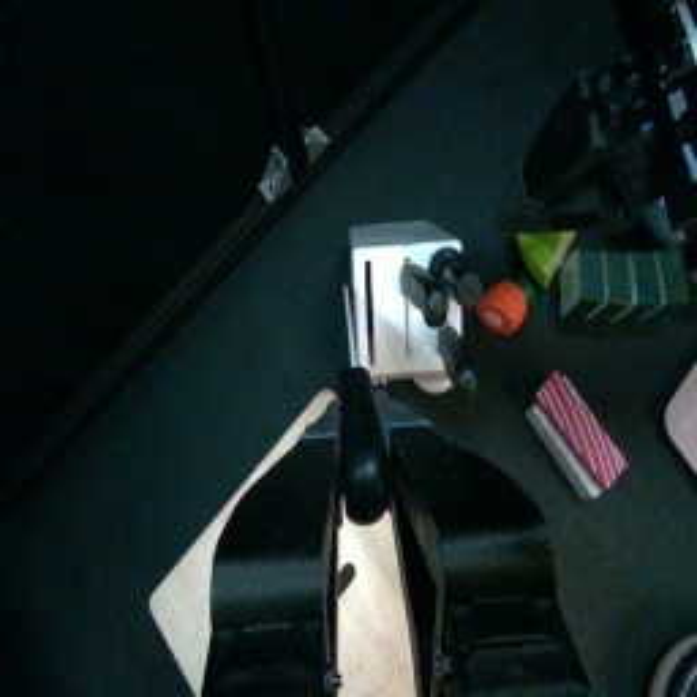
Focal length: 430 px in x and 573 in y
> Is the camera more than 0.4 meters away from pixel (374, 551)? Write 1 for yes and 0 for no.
0
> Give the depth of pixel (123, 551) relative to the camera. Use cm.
About 37 centimeters
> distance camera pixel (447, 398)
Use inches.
About 15 inches
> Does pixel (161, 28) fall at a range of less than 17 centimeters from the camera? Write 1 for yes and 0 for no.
0
